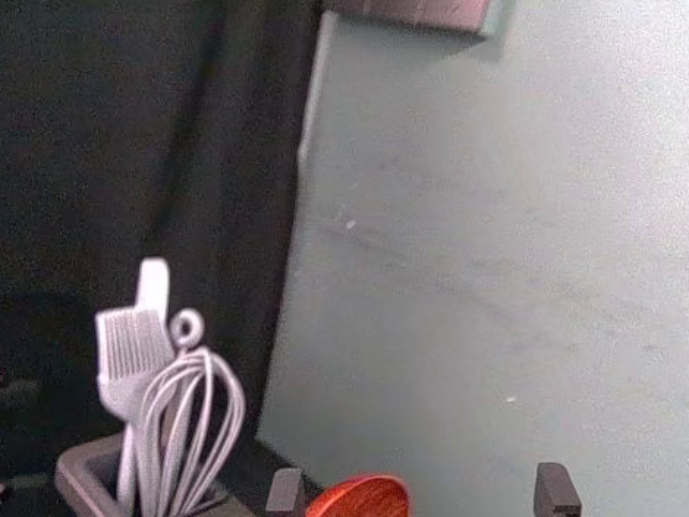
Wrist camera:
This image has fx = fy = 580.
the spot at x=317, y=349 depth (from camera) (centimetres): 95.9
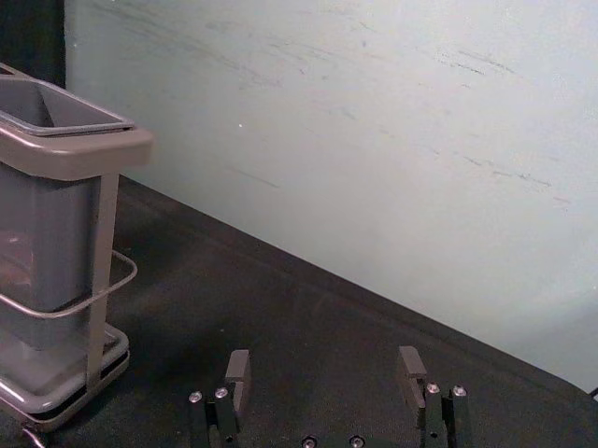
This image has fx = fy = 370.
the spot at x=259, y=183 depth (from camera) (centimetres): 76.0
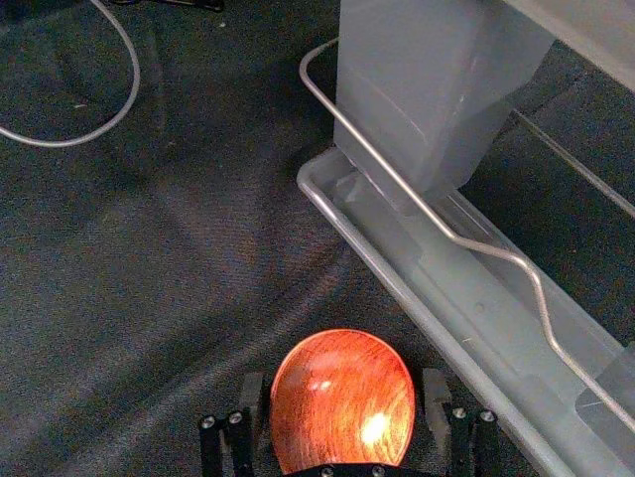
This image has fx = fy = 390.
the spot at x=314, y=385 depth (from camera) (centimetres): 17.3
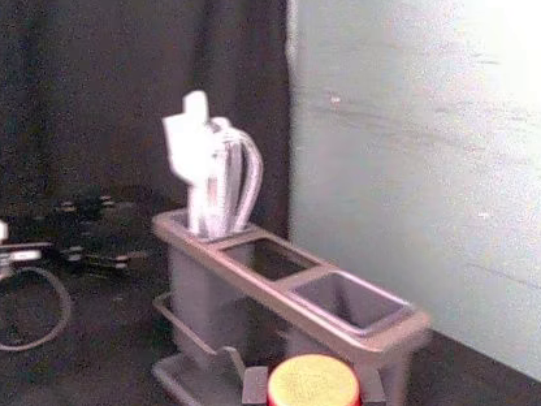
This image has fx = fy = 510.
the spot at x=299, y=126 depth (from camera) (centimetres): 106.8
